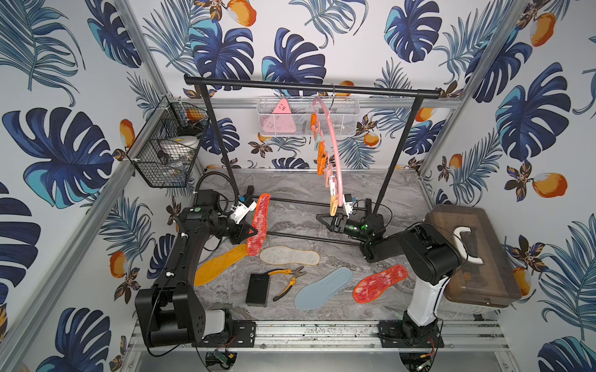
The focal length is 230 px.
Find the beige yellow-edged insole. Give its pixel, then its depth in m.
(274, 255), 0.930 m
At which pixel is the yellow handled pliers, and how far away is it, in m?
(297, 272), 0.884 m
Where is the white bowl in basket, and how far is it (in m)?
(181, 148), 0.813 m
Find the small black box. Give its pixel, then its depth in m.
(256, 295), 0.808 m
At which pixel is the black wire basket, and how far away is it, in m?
(162, 151), 0.857 m
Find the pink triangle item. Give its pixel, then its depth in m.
(279, 121), 0.897 m
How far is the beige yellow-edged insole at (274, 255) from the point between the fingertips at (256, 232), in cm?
17.7
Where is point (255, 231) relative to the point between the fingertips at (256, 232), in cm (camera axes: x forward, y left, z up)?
-0.8, 0.1, 0.2
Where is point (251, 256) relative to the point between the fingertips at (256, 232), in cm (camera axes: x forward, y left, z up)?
12.7, 4.1, -11.9
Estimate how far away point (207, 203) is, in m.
0.653
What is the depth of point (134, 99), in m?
0.784
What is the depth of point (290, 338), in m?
0.766
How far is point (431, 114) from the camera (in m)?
1.014
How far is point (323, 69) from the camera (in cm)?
86.7
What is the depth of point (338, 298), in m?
0.840
